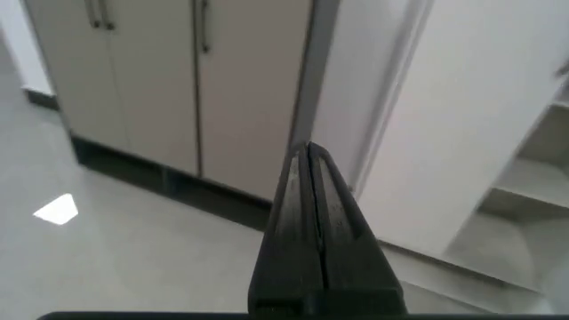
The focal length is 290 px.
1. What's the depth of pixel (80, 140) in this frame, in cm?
88.7cm
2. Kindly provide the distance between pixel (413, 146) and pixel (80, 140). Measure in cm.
93.9cm
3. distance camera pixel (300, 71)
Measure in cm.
54.0cm
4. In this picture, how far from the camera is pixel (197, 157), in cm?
75.8cm
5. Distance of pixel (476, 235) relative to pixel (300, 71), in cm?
60.1cm
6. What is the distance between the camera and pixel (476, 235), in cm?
71.9cm
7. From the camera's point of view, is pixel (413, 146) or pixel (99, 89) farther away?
Pixel (99, 89)
